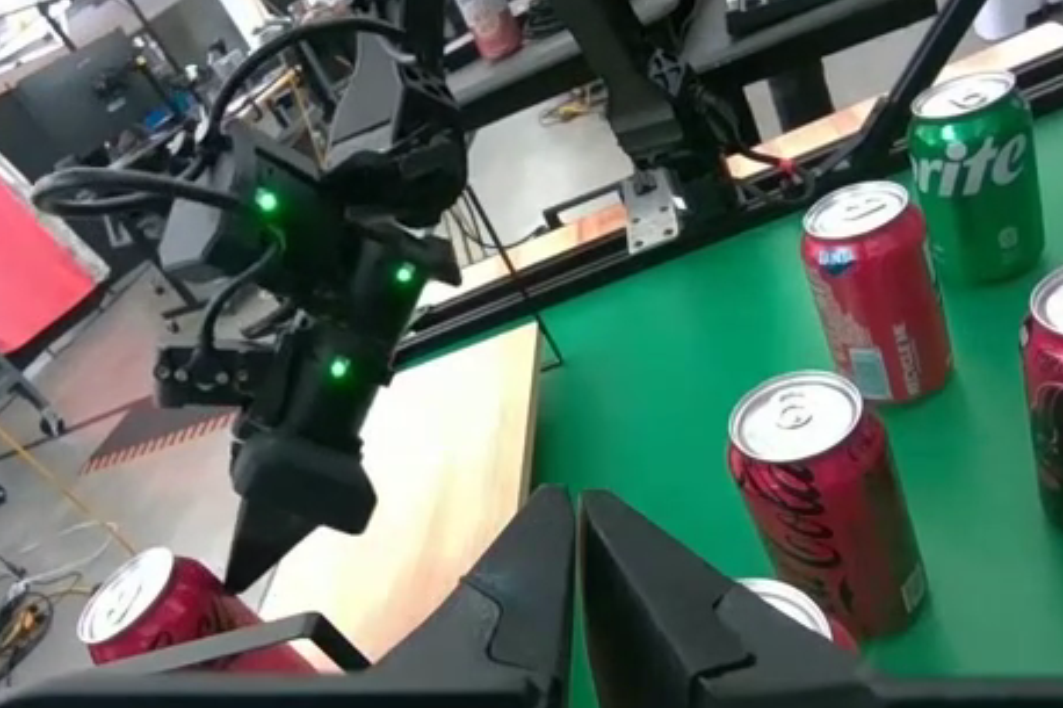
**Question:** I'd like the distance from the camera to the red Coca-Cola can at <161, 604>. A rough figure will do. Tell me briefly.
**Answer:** The red Coca-Cola can at <161, 604> has a depth from the camera of 35 cm.

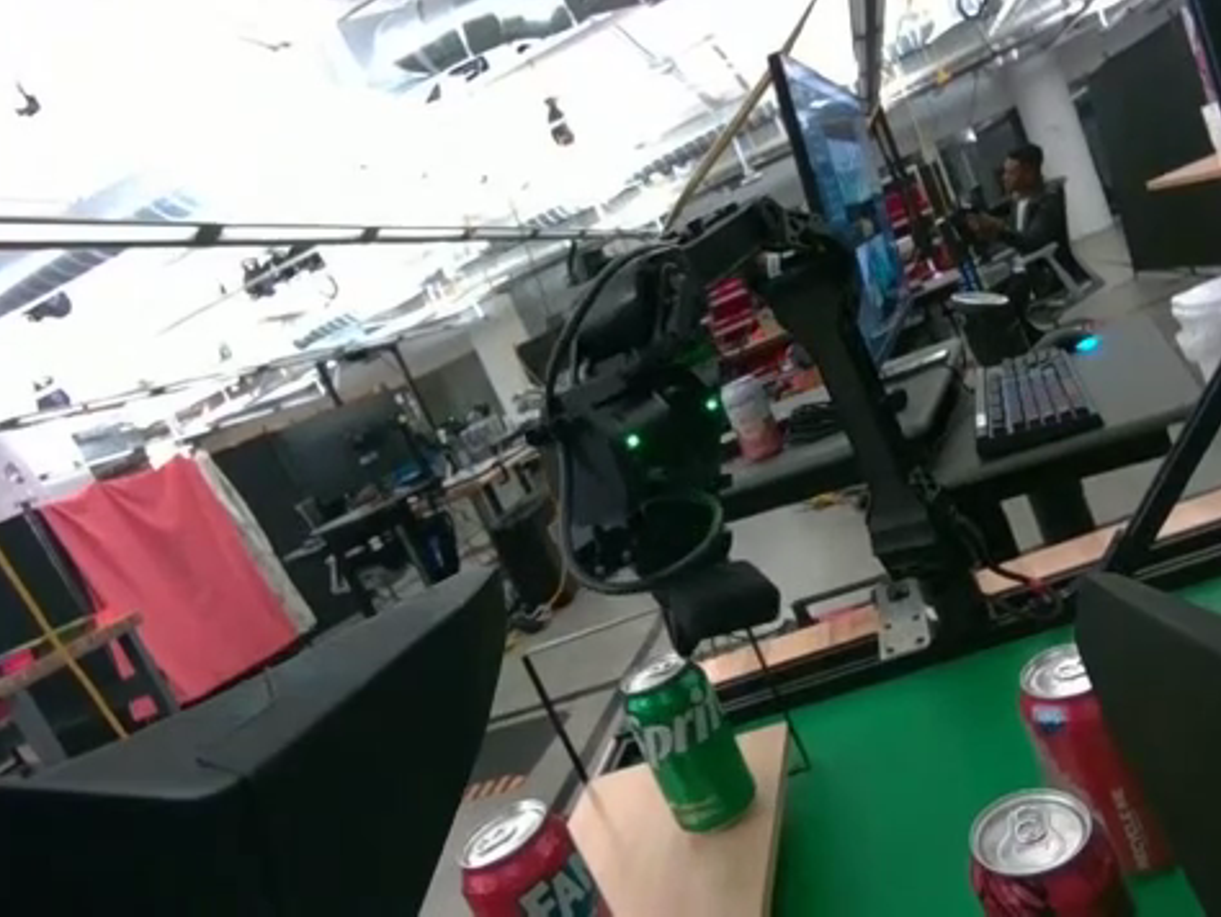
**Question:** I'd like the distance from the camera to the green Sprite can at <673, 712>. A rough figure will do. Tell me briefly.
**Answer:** The green Sprite can at <673, 712> has a depth from the camera of 60 cm.

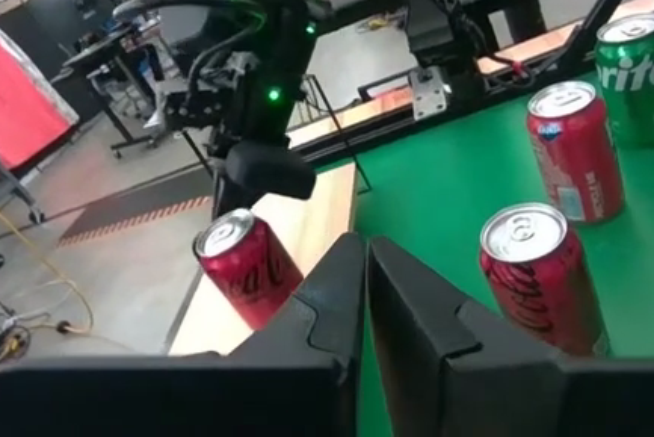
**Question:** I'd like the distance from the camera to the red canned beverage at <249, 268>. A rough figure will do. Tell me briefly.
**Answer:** The red canned beverage at <249, 268> has a depth from the camera of 40 cm.

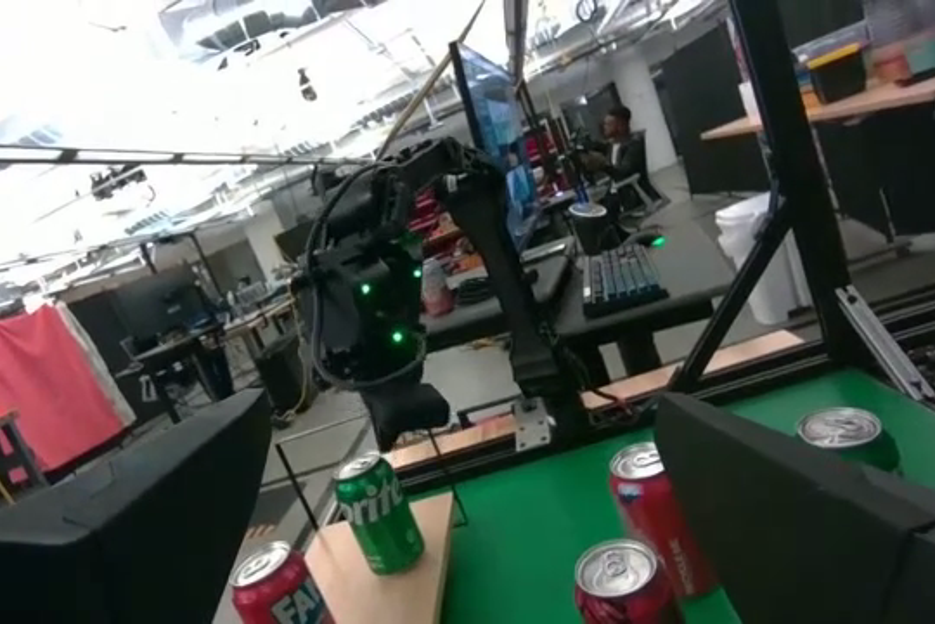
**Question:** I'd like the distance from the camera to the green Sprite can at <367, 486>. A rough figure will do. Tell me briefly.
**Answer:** The green Sprite can at <367, 486> has a depth from the camera of 58 cm.

